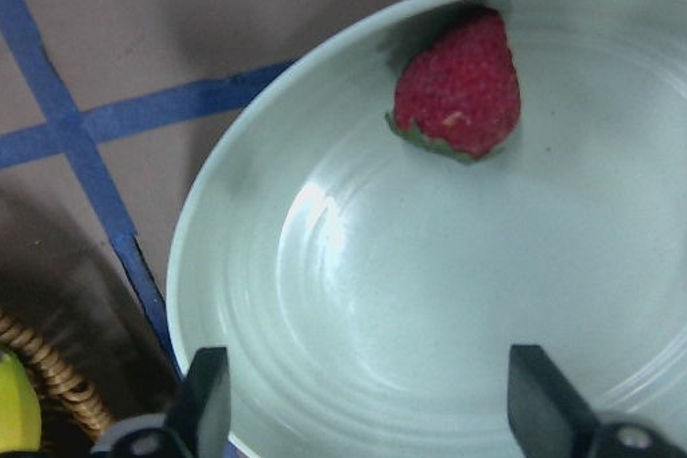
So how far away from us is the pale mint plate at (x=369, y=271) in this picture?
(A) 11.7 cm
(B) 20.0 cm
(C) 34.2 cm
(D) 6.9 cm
B
